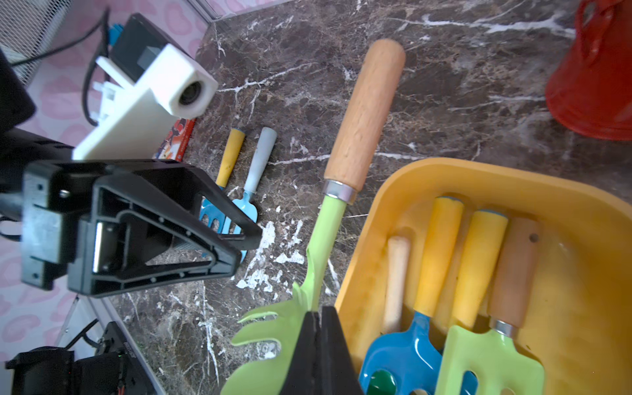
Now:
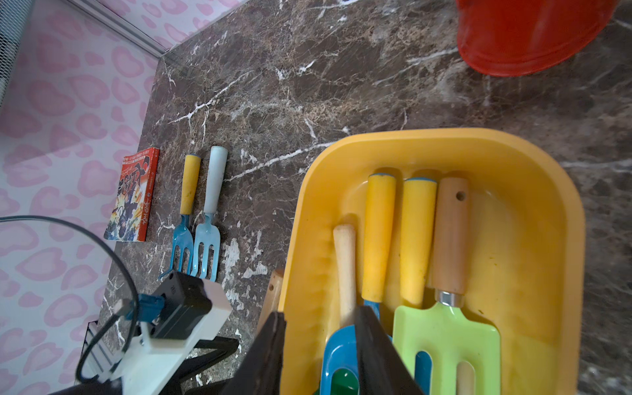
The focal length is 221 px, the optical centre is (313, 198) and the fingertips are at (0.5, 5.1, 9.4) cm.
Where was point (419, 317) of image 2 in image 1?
[472, 340]
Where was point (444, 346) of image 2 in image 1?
[491, 370]
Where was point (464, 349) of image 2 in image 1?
[509, 377]
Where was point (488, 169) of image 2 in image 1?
[563, 219]
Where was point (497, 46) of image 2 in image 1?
[590, 107]
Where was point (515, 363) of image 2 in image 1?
out of view
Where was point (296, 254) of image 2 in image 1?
[361, 255]
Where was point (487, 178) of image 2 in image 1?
[559, 226]
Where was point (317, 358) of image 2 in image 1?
[352, 355]
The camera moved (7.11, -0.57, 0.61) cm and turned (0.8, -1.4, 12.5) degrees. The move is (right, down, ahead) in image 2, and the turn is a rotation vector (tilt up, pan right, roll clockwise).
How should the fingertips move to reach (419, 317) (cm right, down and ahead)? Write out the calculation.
Match in image 1: (472, 340)
Lens distortion: small
Without the rotation = (472, 340) rotated by (-0.8, 1.4, -12.5) degrees = (510, 308)
Parallax in x = 510 - 419 = 91 px
Pixels from centre = 510 - 313 = 197 px
Depth = (focal length * move right - pixels from centre * move ahead) / parallax = (221 * 7.11 - 197 * 0.61) / 91 = (1571.31 - 120.17) / 91 = 1451.14 / 91 = 15.9 cm
Right of the camera ~ 7.7 cm
Down from the camera ~ 8.0 cm
Offset = (right, down, depth) - fingertips = (7.7, 8.0, 15.9) - (0.5, 5.1, 9.4) = (7.2, 2.9, 6.5) cm
Between the fingers? no
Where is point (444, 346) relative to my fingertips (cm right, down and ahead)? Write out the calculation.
Match in image 1: (491, 370)
Lens distortion: small
Without the rotation = (491, 370) rotated by (-0.8, 1.4, -12.5) degrees = (537, 334)
Parallax in x = 537 - 444 = 93 px
Pixels from centre = 537 - 313 = 224 px
Depth = (focal length * move right - pixels from centre * move ahead) / parallax = (221 * 7.11 - 224 * 0.61) / 93 = (1571.31 - 136.64) / 93 = 1434.67 / 93 = 15.4 cm
Right of the camera ~ 9.1 cm
Down from the camera ~ 9.6 cm
Offset = (right, down, depth) - fingertips = (9.1, 9.6, 15.4) - (0.5, 5.1, 9.4) = (8.6, 4.5, 6.0) cm
Between the fingers? no
